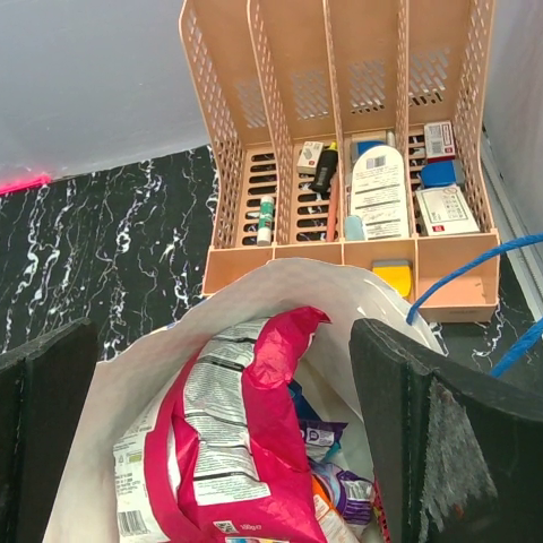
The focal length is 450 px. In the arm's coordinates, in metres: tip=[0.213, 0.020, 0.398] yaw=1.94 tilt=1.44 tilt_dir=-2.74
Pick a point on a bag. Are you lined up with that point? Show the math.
Bag: pixel (346, 293)
Going straight down, the gripper lands at: (326, 465)
Gap right in the image ≈ 0.040 m
Gap up in the image ≈ 0.096 m
Image right, in the arm's axes = (cos(yaw), sin(yaw)) = (cos(1.94), sin(1.94)) = (-0.361, 0.933)
Image up, in the arm's axes = (-sin(yaw), cos(yaw)) = (-0.933, -0.361)
Move = gap right × image right + gap up × image up = 0.040 × (-0.361, 0.933) + 0.096 × (-0.933, -0.361) = (-0.104, 0.003) m
Target = tip + move = (0.213, 0.020) + (-0.104, 0.003) = (0.109, 0.023) m
Distance to move = √((-0.104)² + 0.003²) = 0.104 m
Lined up (within 0.02 m)? 0.104 ≥ 0.02, so no
